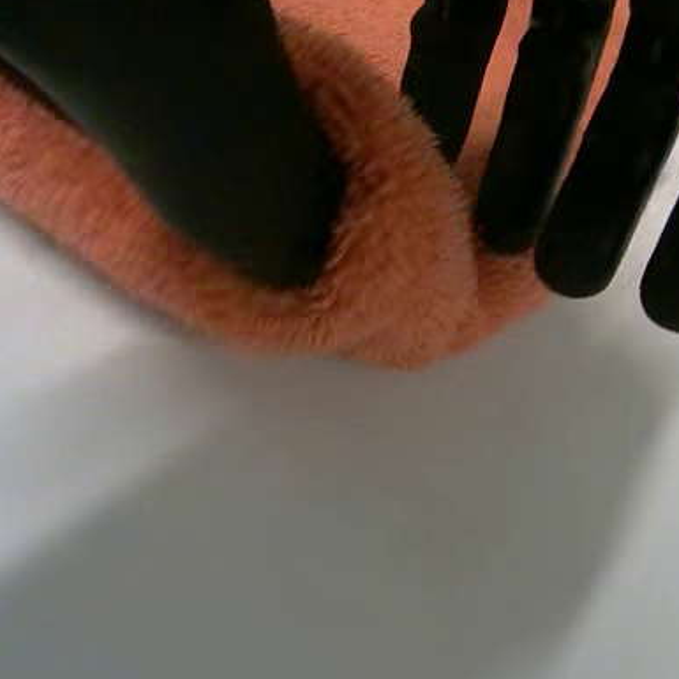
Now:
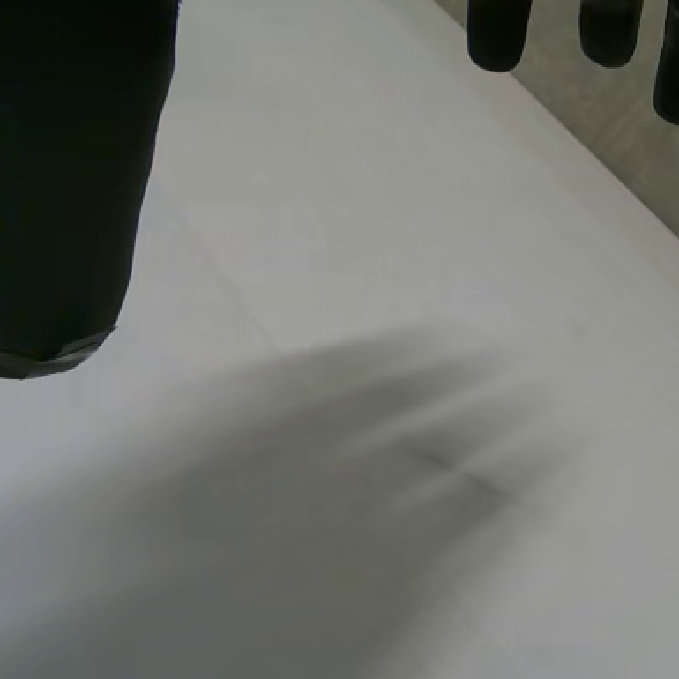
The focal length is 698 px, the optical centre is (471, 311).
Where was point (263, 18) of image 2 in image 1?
out of view
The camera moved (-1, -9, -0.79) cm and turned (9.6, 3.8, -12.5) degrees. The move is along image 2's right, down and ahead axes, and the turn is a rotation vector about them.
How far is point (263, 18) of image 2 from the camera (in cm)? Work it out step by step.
Same point in image 1: out of view, so can't triangulate
Depth ≈ 44.8 cm
